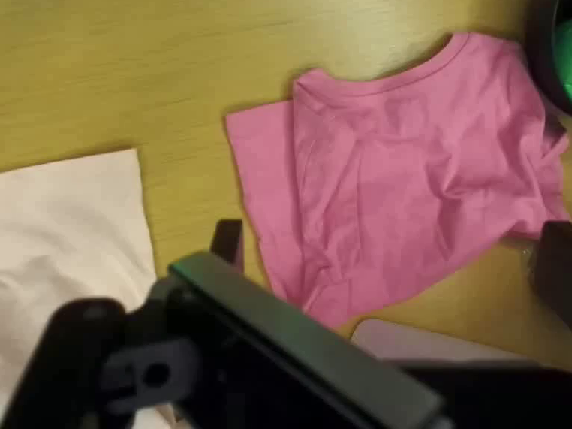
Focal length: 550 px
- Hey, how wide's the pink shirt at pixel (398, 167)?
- 19.2cm
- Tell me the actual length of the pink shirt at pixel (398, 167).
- 28.0cm
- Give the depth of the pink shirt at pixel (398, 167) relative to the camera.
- 48.0cm
